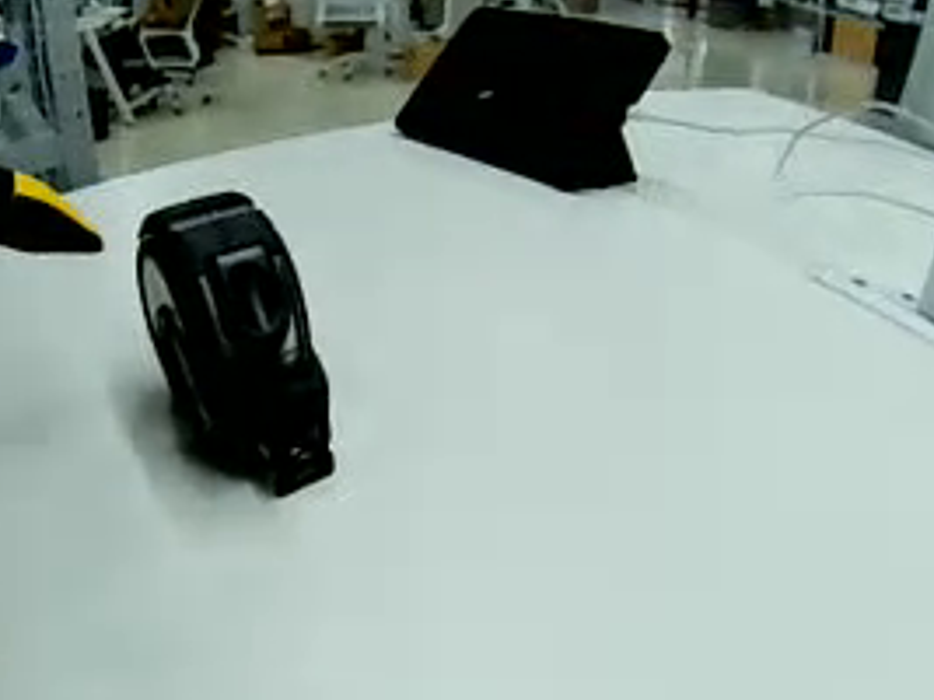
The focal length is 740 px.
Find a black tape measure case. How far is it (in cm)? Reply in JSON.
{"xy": [218, 281], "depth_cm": 24.1}
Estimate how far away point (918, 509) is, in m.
0.23
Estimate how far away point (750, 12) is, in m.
4.82
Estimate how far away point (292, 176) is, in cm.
55.2
